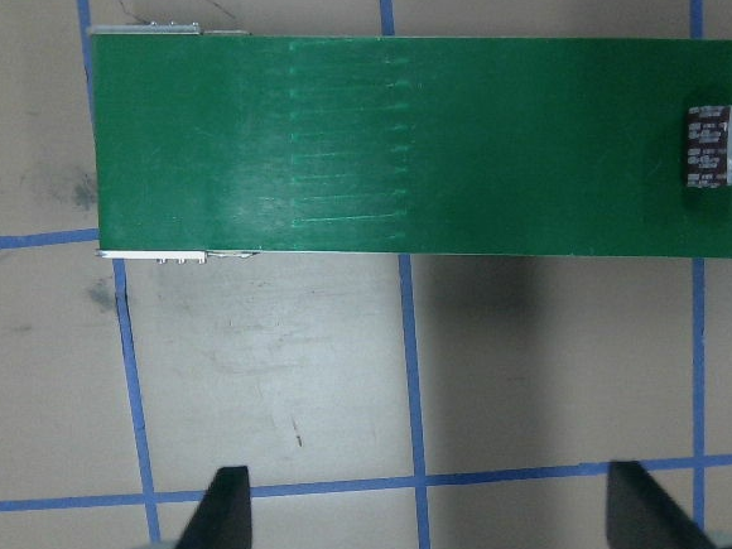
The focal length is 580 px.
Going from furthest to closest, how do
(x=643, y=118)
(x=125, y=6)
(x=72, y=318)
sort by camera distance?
1. (x=72, y=318)
2. (x=125, y=6)
3. (x=643, y=118)

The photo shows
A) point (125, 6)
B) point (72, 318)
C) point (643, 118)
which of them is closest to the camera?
point (643, 118)

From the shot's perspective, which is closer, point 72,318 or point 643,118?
point 643,118

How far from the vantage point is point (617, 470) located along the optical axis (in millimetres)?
139

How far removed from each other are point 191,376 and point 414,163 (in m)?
0.27

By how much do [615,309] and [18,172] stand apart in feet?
1.68

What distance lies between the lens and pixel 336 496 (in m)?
0.52

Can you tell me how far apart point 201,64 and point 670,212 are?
0.34 meters

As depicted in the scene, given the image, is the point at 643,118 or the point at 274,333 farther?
the point at 274,333

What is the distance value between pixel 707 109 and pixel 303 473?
425mm

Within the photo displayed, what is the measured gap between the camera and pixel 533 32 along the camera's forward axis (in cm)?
45.7

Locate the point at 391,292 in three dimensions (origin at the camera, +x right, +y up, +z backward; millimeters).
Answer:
(22, -15, -491)

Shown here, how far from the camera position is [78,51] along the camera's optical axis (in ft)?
1.56

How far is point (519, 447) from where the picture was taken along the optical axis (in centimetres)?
50.5

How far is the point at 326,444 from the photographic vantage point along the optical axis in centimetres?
51.2

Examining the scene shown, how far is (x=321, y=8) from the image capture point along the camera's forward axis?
46.3cm

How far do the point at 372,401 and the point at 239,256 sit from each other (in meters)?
0.17

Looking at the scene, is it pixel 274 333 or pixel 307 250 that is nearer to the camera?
pixel 307 250

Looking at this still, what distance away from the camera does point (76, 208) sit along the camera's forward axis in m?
0.49

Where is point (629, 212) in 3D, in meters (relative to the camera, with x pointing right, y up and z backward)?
(0.185, 0.043, -0.404)

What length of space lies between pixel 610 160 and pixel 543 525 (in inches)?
12.64

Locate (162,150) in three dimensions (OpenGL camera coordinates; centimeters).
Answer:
(-14.3, 8.7, -41.2)

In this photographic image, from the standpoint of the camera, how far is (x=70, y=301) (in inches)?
19.89
